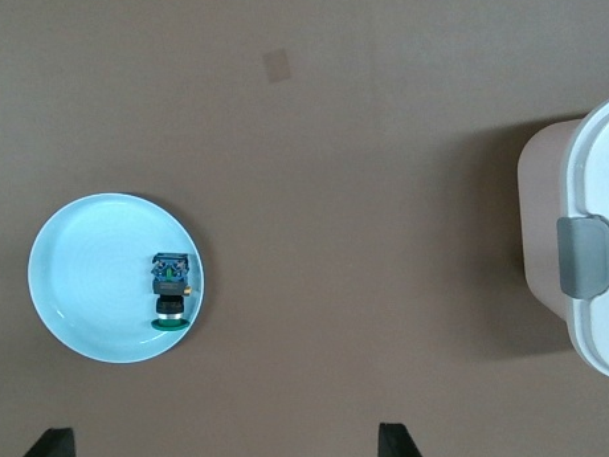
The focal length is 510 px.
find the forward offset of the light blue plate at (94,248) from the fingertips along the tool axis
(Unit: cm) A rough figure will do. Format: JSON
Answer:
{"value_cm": 38}
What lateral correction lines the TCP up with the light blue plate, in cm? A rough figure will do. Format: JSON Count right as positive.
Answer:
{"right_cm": -17}
